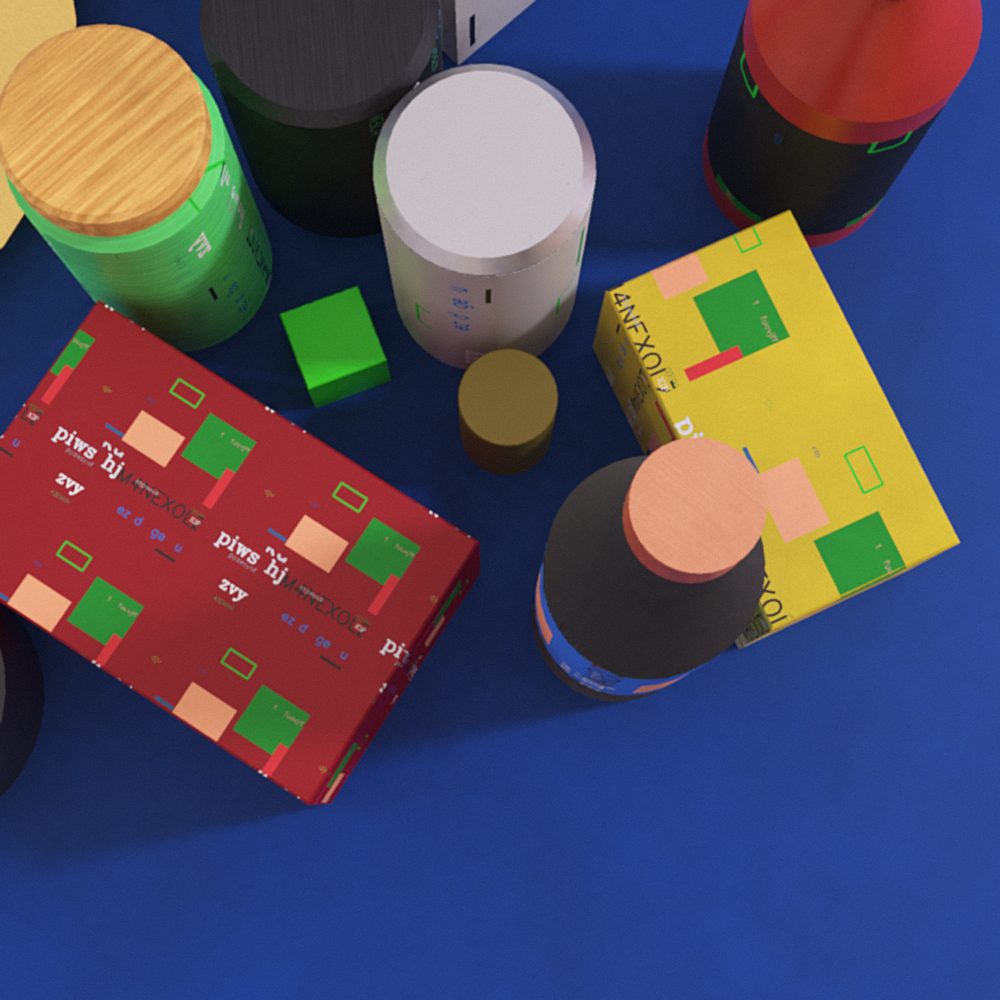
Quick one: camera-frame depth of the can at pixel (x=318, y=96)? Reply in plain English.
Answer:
About 50.5 centimetres.
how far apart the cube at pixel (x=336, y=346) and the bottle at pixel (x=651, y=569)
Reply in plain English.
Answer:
They're about 23.1 centimetres apart.
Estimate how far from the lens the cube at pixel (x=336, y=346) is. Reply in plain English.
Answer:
The cube at pixel (x=336, y=346) sits about 57.5 centimetres away.
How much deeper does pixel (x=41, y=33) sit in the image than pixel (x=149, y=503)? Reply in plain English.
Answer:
Just about 9.1 centimetres.
